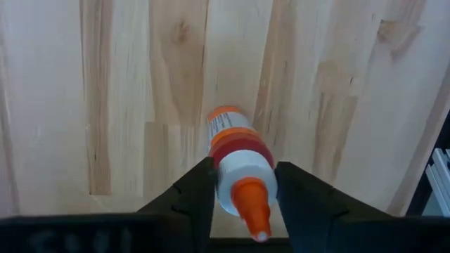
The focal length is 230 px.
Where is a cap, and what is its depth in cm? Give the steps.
Location: (249, 190)
Edge pixels: (241, 179), (269, 235)
Apparent size = √((269 - 241)² + (235 - 179)²) = 63 px
Real size ≈ 2.3 cm
Distance = focal length × real size / apparent size = 230 × 2.3 / 63 = 8.4 cm
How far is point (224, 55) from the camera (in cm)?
17.7
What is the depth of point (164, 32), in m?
0.17
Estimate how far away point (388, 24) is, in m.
0.19
